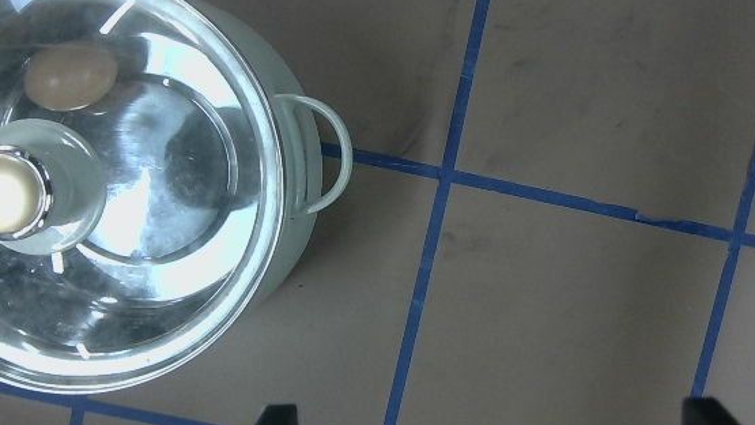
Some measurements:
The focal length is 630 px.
Prompt: How far is the lid at x=110, y=59 from where the picture was taken? Roughly is fine.
Response: 37cm.

Prompt: I'd like to know the width of the egg at x=71, y=74. Roughly is fine.
Response: 4cm.

Prompt: The egg at x=71, y=74 — depth? Roughly is fine.
Response: 38cm.

